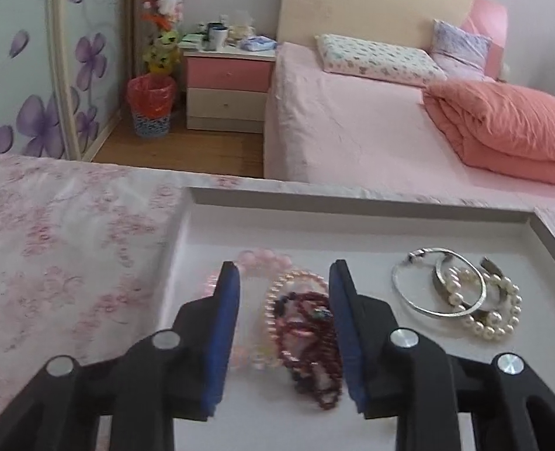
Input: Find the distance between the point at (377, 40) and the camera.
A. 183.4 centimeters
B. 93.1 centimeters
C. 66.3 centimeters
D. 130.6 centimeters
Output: A
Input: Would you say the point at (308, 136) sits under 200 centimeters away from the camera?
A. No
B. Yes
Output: B
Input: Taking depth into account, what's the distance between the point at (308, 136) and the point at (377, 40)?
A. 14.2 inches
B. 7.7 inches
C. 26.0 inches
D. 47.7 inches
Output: D
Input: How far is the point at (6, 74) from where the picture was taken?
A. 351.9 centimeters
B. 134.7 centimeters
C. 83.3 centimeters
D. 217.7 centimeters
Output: C
